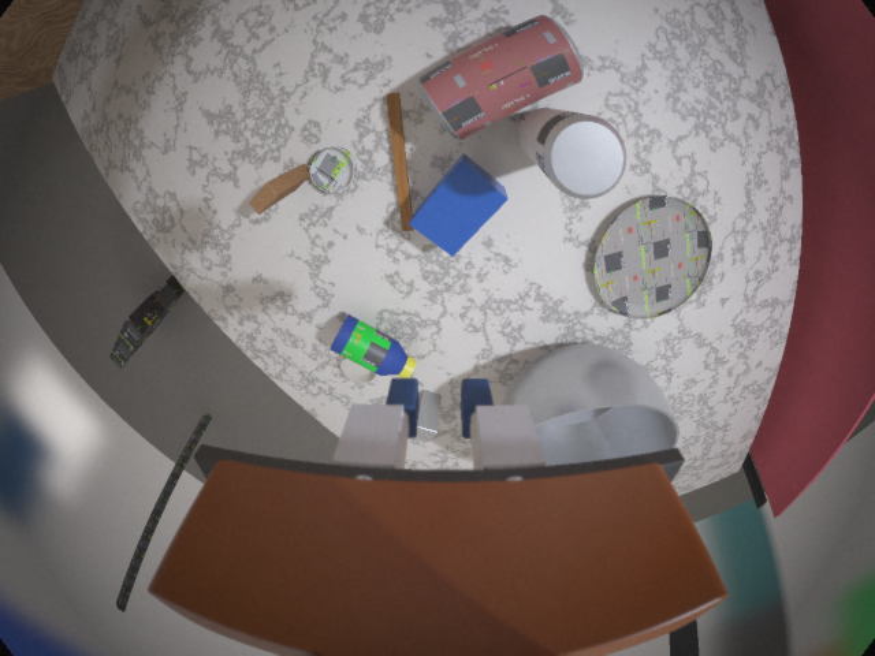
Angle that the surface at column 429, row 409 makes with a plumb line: 0°
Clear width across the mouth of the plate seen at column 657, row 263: 15.7cm
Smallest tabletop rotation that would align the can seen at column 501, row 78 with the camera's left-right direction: 33°
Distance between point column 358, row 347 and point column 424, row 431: 15.5cm
